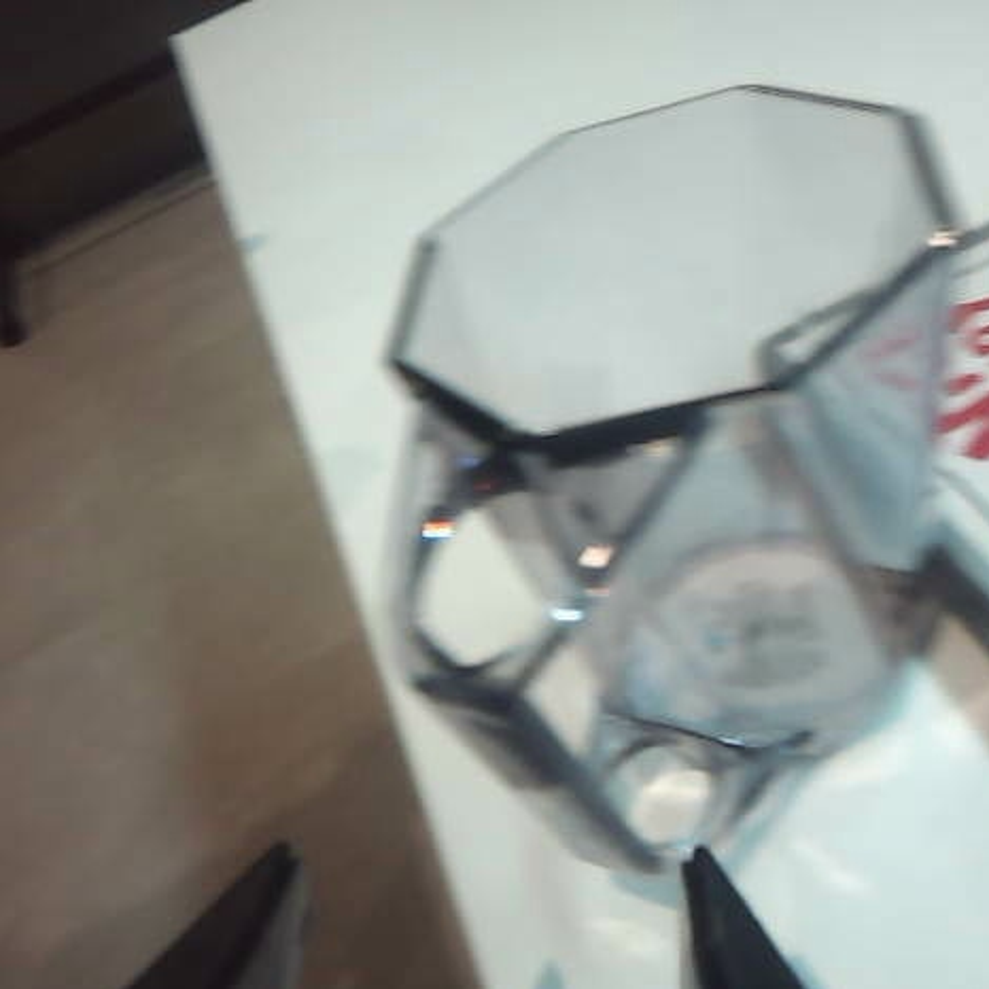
1. From the jaws, how far left or right is the cup @ (680, 457) (centimeters)? Count right as positive.
1.9
2. Up-down offset from the TCP line to the cup @ (680, 457), per the wrist camera (centimeters)? Use signs: + is down.
-2.9
3. how far away is the cup @ (680, 457) from the camera in this shot
(in centimeters)
11.1
